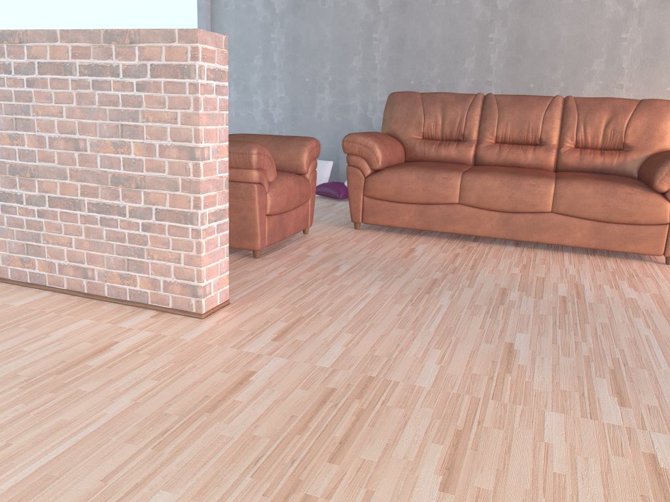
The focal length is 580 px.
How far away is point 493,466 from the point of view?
1380 mm

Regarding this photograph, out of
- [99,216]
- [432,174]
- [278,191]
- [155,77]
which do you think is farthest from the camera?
[432,174]

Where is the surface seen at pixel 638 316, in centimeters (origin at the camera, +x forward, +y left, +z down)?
(248, -130, 28)

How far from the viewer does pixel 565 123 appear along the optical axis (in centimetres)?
405

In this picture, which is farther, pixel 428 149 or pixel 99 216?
pixel 428 149

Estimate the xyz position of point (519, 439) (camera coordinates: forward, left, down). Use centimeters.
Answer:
(150, -48, 49)

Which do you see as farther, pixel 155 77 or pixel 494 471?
pixel 155 77

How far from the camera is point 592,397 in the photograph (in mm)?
1742

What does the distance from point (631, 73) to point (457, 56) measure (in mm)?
1422

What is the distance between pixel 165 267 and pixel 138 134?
511 mm

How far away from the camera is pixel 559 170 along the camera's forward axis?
13.2ft

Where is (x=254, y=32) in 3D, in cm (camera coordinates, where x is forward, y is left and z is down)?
(578, 81, -218)

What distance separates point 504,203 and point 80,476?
2926mm

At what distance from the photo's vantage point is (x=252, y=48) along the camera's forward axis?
5.83 meters

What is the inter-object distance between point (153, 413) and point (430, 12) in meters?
4.63

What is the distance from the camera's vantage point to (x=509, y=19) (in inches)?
195

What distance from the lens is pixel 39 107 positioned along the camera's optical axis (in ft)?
7.54

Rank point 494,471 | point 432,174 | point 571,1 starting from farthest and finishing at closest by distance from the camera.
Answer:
point 571,1, point 432,174, point 494,471

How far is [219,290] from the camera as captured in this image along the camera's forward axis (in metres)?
2.34

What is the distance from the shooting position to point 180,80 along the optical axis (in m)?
2.05

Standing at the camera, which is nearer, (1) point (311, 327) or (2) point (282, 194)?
(1) point (311, 327)

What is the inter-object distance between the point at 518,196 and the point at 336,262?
1.25 metres

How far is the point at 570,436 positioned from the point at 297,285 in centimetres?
145
